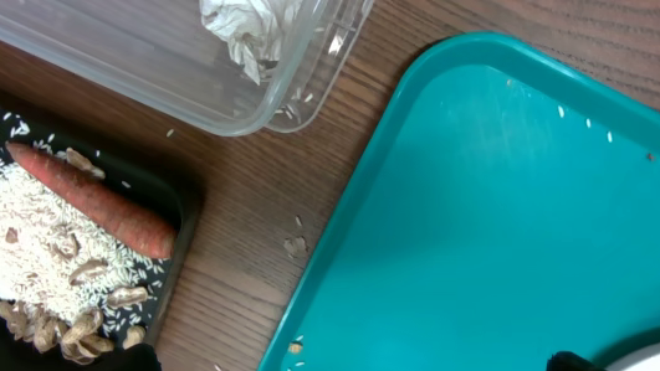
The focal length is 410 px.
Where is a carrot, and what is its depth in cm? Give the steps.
Pixel: (127, 221)
Endpoints: (81, 211), (98, 182)
Apparent size = sqrt((98 - 81)^2 + (211 - 182)^2) = 34 px
Actual size ≈ 2.1 cm
Distance from the camera = focal length * actual size / apparent size = 410 * 2.1 / 34 = 25.3 cm
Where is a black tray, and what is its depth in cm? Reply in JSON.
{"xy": [0, 357], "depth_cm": 30.6}
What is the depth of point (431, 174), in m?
0.25
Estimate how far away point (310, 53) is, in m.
0.23
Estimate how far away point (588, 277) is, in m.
0.26
